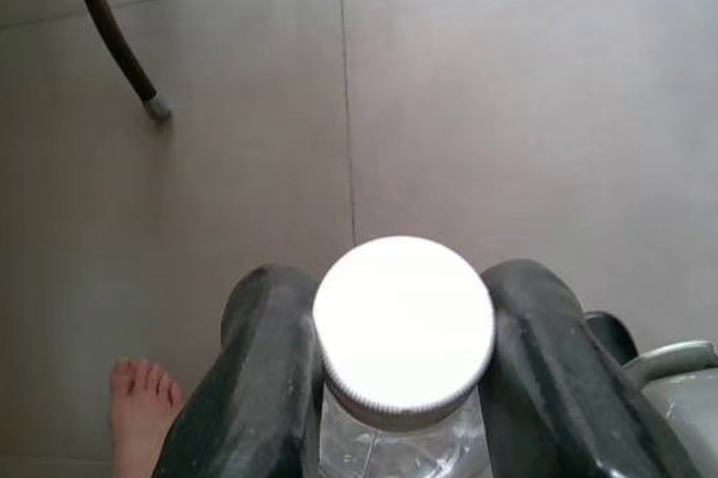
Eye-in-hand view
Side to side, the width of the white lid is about 2.6 centimeters.
